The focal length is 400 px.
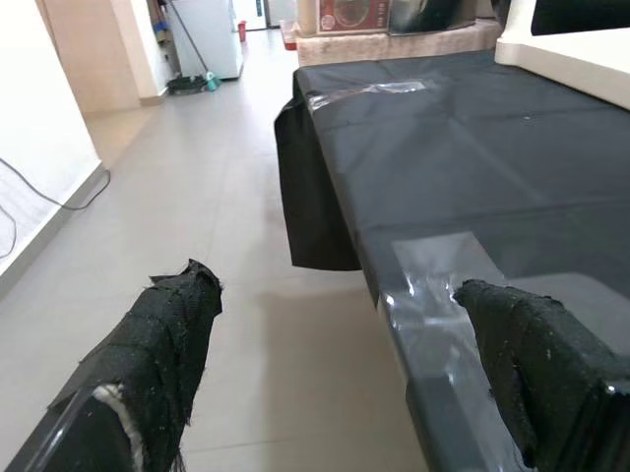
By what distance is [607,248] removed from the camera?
0.836ft

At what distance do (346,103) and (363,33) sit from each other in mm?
661

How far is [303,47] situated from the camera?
1.033m

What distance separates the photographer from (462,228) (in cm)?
28.6

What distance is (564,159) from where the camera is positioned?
0.362 metres

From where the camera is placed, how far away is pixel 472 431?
0.528 feet

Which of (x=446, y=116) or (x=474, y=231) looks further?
(x=446, y=116)

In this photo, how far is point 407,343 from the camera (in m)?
0.201

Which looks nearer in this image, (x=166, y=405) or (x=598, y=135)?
(x=166, y=405)

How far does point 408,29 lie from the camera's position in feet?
3.374

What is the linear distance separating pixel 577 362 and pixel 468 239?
0.724 ft

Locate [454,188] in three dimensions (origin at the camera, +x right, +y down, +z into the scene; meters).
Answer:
(0.115, -0.042, 0.334)

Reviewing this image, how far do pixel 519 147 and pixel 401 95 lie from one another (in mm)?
191

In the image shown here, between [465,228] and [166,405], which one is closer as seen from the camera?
[166,405]

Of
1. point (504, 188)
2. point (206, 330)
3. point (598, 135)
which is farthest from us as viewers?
point (598, 135)

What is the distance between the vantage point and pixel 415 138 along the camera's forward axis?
42.1 cm

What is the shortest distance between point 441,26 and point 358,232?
0.970 metres

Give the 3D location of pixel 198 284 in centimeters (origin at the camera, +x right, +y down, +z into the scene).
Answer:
(-2.7, 1.0, 9.1)

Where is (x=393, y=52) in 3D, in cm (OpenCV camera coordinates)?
(20.2, -49.2, 105.4)

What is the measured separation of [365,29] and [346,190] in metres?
0.879

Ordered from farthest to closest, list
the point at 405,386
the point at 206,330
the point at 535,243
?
the point at 535,243 > the point at 405,386 > the point at 206,330

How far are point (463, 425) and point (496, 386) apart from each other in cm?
9.2

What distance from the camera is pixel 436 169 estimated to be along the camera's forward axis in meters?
0.362
